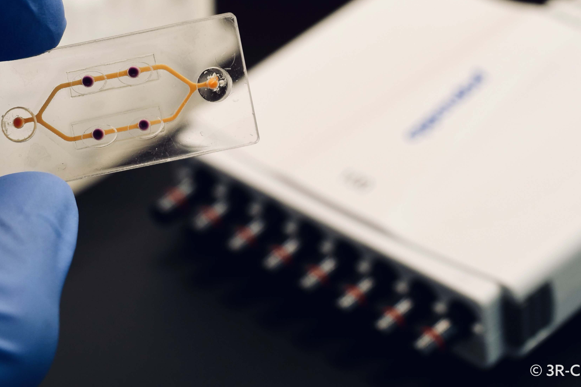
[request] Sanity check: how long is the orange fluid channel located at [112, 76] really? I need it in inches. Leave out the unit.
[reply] 1.4
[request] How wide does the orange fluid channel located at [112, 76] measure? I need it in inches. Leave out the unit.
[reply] 0.4
